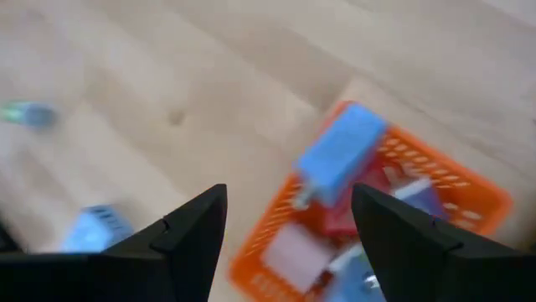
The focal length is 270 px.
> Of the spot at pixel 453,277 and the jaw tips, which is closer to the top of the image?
The jaw tips.
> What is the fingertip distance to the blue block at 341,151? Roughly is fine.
~0.06 m.
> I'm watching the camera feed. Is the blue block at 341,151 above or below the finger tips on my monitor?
Above.
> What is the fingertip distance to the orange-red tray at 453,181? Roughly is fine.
~0.13 m.
